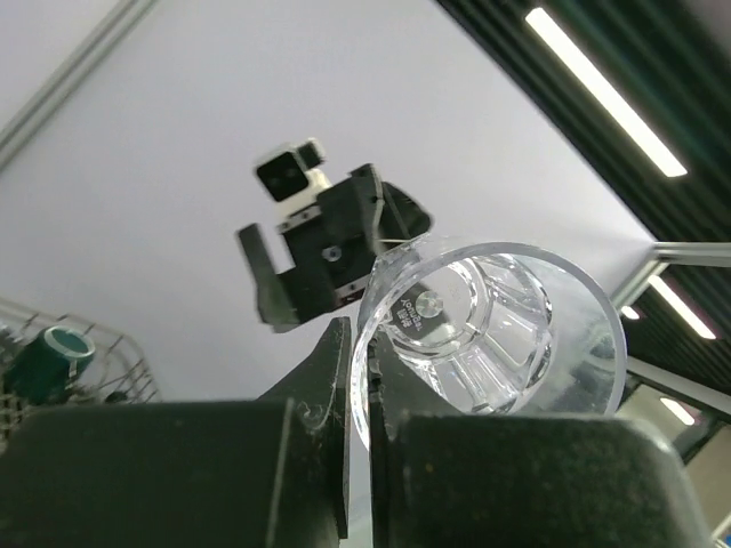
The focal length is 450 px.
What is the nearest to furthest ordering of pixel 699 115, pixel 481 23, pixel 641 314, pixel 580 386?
1. pixel 580 386
2. pixel 699 115
3. pixel 481 23
4. pixel 641 314

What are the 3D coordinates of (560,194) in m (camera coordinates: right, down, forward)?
(0.381, -0.165, 0.874)

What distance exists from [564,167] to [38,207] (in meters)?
0.986

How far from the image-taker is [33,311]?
0.803 metres

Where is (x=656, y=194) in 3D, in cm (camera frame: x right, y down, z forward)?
(177.6, -51.4, 270.8)

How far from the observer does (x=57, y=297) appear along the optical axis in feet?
2.642

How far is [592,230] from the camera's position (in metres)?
0.887

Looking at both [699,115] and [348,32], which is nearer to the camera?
[348,32]

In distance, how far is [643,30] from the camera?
1.923 m

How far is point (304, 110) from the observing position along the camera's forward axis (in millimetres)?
818

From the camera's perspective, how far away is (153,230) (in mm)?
813

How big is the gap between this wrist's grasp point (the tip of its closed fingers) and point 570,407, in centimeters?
7.8

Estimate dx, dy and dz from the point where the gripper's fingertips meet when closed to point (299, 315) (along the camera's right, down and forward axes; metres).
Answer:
(-0.057, 0.014, 0.242)

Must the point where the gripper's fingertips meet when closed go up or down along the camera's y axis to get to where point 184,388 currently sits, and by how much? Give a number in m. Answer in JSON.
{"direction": "down", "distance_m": 0.191}

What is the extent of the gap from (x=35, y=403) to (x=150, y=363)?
0.667 feet

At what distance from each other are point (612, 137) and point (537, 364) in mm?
2933

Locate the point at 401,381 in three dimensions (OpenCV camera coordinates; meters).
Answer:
(0.007, 0.022, 0.096)

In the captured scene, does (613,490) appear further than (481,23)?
No

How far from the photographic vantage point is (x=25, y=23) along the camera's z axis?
643mm

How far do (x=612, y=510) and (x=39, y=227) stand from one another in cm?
98.0

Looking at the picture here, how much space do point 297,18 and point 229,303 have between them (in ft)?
1.761

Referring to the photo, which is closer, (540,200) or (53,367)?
(53,367)

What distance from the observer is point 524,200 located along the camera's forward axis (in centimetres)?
86.9

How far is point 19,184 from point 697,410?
5.092m

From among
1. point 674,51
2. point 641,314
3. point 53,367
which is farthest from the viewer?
point 641,314

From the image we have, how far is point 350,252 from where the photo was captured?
400 millimetres

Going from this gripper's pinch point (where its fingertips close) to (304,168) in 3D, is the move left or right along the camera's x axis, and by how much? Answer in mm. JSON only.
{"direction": "left", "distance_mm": 56}
